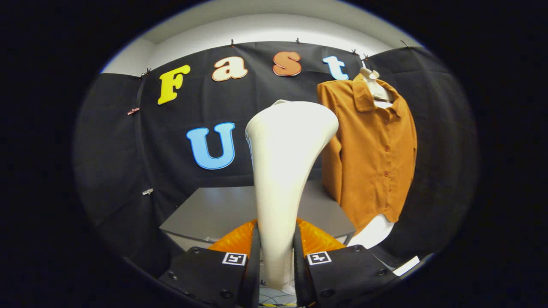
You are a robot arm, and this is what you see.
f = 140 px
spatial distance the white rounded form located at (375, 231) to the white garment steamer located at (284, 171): 0.551 metres
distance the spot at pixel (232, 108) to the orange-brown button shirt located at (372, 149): 0.824 metres
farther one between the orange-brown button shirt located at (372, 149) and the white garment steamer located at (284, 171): the orange-brown button shirt
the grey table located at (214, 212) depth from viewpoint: 0.408 metres
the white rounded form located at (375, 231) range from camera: 0.372 metres
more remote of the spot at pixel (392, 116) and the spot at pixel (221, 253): the spot at pixel (392, 116)
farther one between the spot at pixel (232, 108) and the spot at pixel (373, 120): the spot at pixel (232, 108)
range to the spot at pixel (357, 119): 0.362 metres
